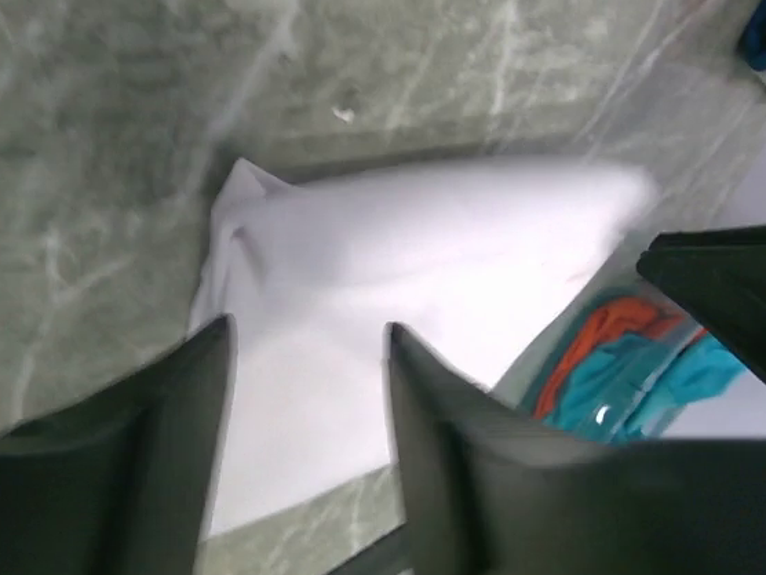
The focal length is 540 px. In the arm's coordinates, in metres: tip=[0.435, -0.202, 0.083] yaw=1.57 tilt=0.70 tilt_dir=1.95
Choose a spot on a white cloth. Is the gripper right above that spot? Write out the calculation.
White cloth: pixel (415, 251)
Where the gripper would land: (199, 228)
Offset right in the picture ≈ 0.082 m
Offset up in the picture ≈ -0.029 m
Picture right, in the arm's axes = (cos(yaw), sin(yaw)) = (cos(1.57), sin(1.57)) = (0.001, 1.000)
Picture up, in the arm's axes = (-sin(yaw), cos(yaw)) = (-1.000, 0.001)
Move = offset right × picture right + offset up × picture up = 0.082 × (0.001, 1.000) + (-0.029) × (-1.000, 0.001) = (0.029, 0.082) m
Goal = tip + move = (0.435, -0.202) + (0.029, 0.082) = (0.464, -0.120) m
Distance to move = √(0.029² + 0.082²) = 0.087 m
Lined up (within 0.02 m)? 0.087 ≥ 0.02, so no
